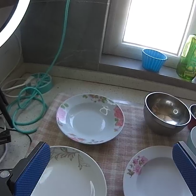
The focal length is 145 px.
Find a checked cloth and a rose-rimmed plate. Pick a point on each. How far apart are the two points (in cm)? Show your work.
Checked cloth: at (126, 132), depth ~ 39.2 cm
Rose-rimmed plate: at (90, 118), depth ~ 40.8 cm
Gap in the image plane ~ 10.8 cm
Depth gap = 40.8 - 39.2 = 1.6 cm
Total distance = sqrt(gap in the image plane**2 + depth gap**2) = sqrt(10.8**2 + 1.6**2) = 10.9 cm
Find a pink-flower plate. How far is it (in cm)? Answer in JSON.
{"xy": [161, 186], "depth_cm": 27.1}
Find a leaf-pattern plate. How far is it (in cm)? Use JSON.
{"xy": [64, 186], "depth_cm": 25.0}
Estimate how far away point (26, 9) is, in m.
0.26
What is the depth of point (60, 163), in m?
0.29
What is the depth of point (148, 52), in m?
0.63
